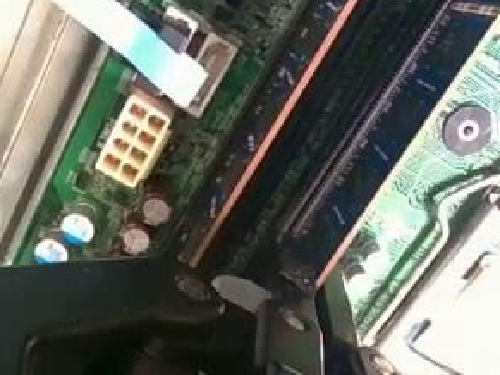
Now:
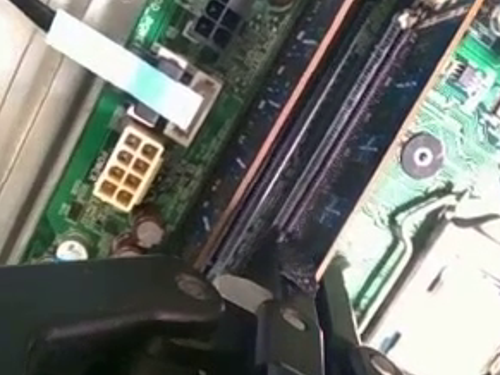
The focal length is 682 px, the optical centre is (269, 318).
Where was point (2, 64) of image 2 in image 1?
[9, 14]
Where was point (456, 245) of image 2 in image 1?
[499, 230]
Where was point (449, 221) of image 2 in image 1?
[493, 203]
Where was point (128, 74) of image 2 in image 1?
[128, 39]
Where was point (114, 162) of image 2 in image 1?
[117, 134]
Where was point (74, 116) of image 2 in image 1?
[83, 75]
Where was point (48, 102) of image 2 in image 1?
[58, 55]
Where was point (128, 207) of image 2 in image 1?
[133, 182]
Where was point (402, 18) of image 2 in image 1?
out of view
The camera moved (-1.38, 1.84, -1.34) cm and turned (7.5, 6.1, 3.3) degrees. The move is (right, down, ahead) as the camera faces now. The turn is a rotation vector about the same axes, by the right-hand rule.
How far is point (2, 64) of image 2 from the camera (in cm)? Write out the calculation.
In image 1: (9, 14)
Lens distortion: small
With the camera's turn undone = (9, 14) rotated by (-7.5, -6.1, -3.3) degrees = (-78, 121)
Parallax in x = -78 - 2 = -80 px
Pixels from centre = -78 - 269 = -347 px
Depth = (focal length · move right - pixels from centre · move ahead) / parallax = (682 · (-1.38) - (-347) · (-1.34)) / (-80) = (-941.16 - 464.98) / (-80) = -1406.14 / (-80) = 17.6 cm
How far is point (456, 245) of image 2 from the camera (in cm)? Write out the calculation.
In image 1: (499, 230)
Lens distortion: small
With the camera's turn undone = (499, 230) rotated by (-7.5, -6.1, -3.3) degrees = (416, 310)
Parallax in y = 310 - 245 = 65 px
Pixels from centre = 310 - 318 = -8 px
Depth = (focal length · move down - pixels from centre · move ahead) / parallax = (682 · 1.84 - (-8) · (-1.34)) / 65 = (1254.88 - 10.72) / 65 = 1244.16 / 65 = 19.1 cm
